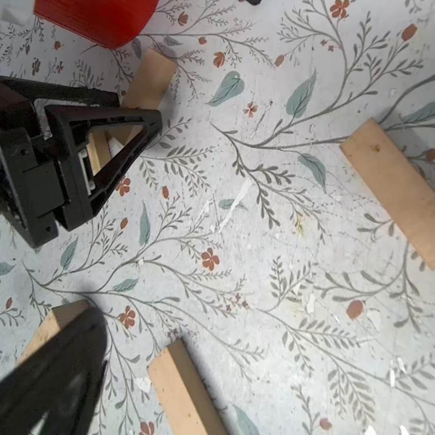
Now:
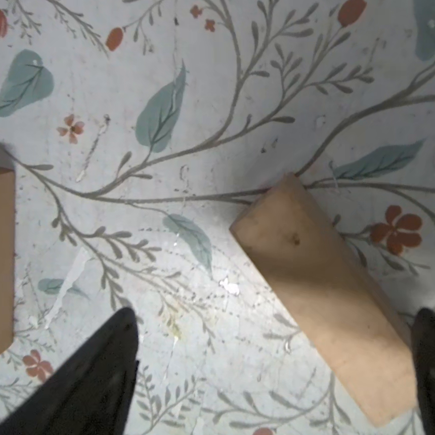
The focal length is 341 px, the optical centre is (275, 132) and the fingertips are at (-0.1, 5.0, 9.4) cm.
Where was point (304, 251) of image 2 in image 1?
[382, 155]
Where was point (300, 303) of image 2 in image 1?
[380, 189]
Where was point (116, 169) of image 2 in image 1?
[273, 129]
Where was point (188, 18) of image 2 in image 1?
[319, 46]
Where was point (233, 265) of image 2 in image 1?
[339, 182]
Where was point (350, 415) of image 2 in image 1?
[418, 287]
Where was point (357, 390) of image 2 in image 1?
[418, 243]
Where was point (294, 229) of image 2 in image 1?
[376, 142]
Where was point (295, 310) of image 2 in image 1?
[377, 194]
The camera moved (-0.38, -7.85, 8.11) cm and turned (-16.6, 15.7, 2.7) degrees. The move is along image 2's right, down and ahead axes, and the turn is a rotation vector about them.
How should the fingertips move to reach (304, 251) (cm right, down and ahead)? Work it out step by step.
Match in image 1: (382, 155)
Lens distortion: small
With the camera's turn undone = (382, 155) rotated by (16.6, -15.7, -2.7) degrees = (285, 53)
Disparity in y = 53 − 251 = -198 px
Pixels from centre = 53 − 132 = -79 px
Depth = (focal length × move down − pixels from centre × move ahead) ÷ disparity = (341 × (-7.85) − (-79) × 8.11) ÷ (-198) = (-2676.85 − (-640.69)) ÷ (-198) = -2036.16 ÷ (-198) = 10.3 cm
Right of the camera ≈ 0.9 cm
Down from the camera ≈ 3.4 cm
Offset = (right, down, depth) − fingertips = (0.9, 3.4, 10.3) − (-0.1, 5.0, 9.4) = (1.0, -1.6, 0.9) cm
Would closing now pinch that exact spot? no
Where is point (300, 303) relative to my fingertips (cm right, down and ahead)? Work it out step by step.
Match in image 1: (380, 189)
Lens distortion: small
With the camera's turn undone = (380, 189) rotated by (16.6, -15.7, -2.7) degrees = (283, 86)
Disparity in y = 86 − 303 = -217 px
Pixels from centre = 86 − 132 = -46 px
Depth = (focal length × move down − pixels from centre × move ahead) ÷ disparity = (341 × (-7.85) − (-46) × 8.11) ÷ (-217) = (-2676.85 − (-373.06)) ÷ (-217) = -2303.79 ÷ (-217) = 10.6 cm
Right of the camera ≈ 0.8 cm
Down from the camera ≈ 5.0 cm
Offset = (right, down, depth) − fingertips = (0.8, 5.0, 10.6) − (-0.1, 5.0, 9.4) = (0.9, 0.0, 1.2) cm
Would closing now pinch that exact spot? maybe
